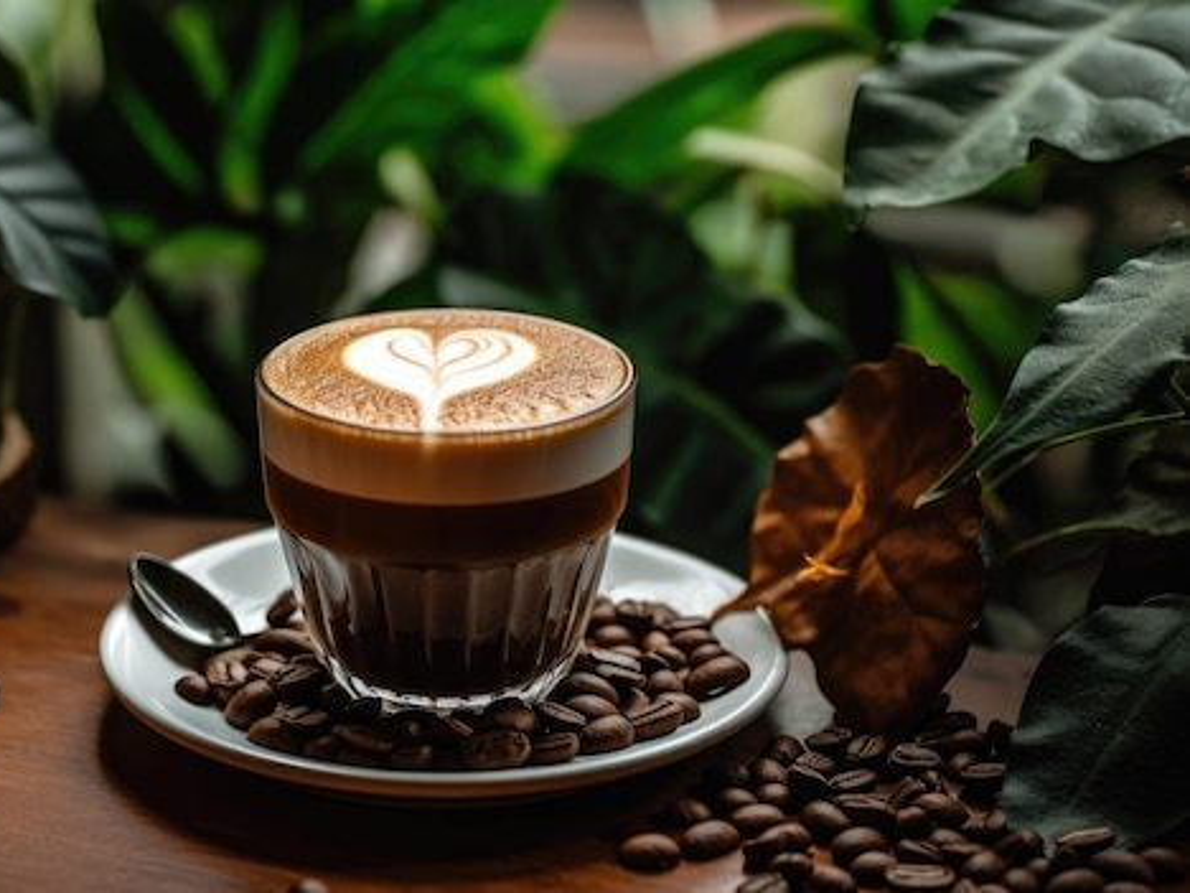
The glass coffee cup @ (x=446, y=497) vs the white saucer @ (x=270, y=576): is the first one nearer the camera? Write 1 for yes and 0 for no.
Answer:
1
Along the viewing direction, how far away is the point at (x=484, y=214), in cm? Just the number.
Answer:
81.4
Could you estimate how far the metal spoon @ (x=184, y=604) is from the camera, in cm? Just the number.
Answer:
71.8
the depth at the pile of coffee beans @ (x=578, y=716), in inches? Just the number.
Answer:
26.1
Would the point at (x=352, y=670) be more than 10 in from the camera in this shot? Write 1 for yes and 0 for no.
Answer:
1
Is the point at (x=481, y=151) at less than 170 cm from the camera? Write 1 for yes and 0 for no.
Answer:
1
